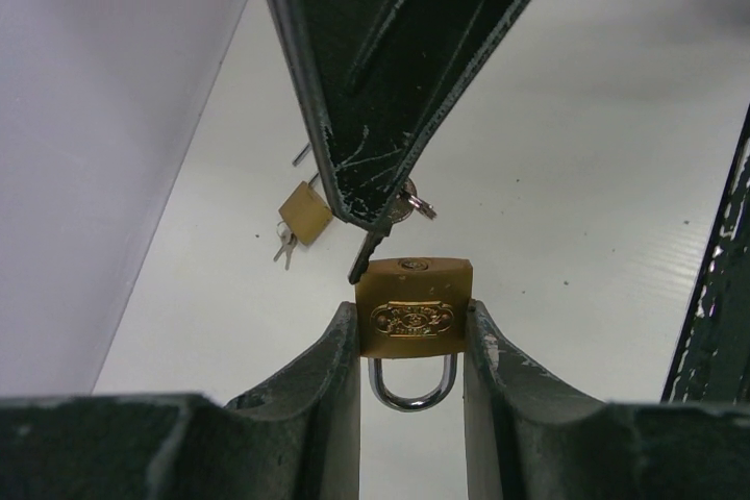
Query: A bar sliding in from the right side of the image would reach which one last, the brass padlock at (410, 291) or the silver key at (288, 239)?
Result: the silver key
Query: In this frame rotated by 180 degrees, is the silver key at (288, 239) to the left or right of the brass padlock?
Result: right
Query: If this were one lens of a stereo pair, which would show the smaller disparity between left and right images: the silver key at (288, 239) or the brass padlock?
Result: the silver key
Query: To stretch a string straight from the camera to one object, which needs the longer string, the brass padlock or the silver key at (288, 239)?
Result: the silver key
